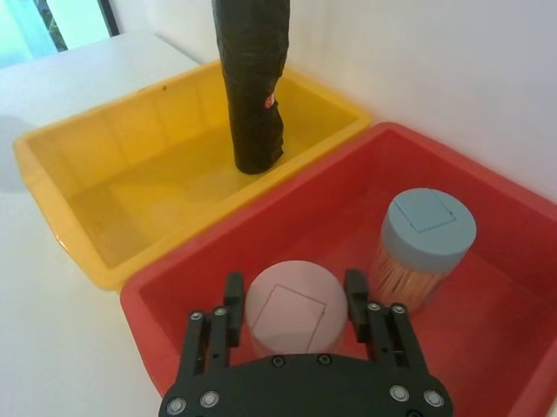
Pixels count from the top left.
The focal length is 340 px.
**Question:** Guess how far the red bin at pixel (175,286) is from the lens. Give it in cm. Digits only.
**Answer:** 21.7

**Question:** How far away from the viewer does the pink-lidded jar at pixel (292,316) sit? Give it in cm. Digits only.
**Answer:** 15.7

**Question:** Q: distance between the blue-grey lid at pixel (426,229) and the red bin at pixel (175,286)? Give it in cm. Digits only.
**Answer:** 15.5

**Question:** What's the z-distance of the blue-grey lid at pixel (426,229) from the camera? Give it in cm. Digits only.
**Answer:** 18.9

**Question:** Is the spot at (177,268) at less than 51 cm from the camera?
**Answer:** Yes

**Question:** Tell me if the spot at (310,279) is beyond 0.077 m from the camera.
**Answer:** Yes

